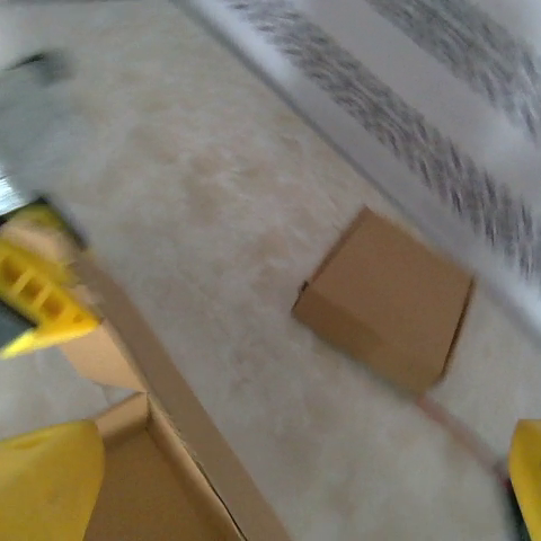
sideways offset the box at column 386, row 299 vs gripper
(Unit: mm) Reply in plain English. Relative to the jaws, the side-to-side position of the box at column 386, row 299 is 80 millimetres to the right.
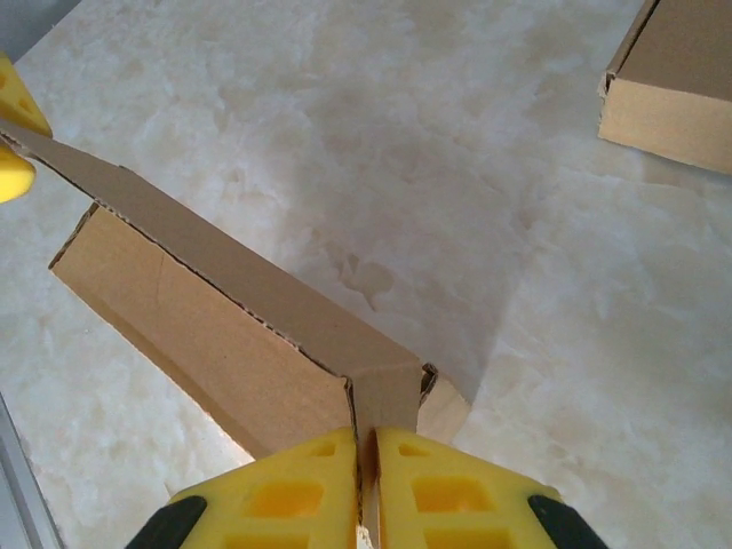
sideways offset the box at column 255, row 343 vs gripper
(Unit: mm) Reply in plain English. Relative to the jaws, the side-to-side position of the box at column 255, row 343 is 33 millimetres to the left.
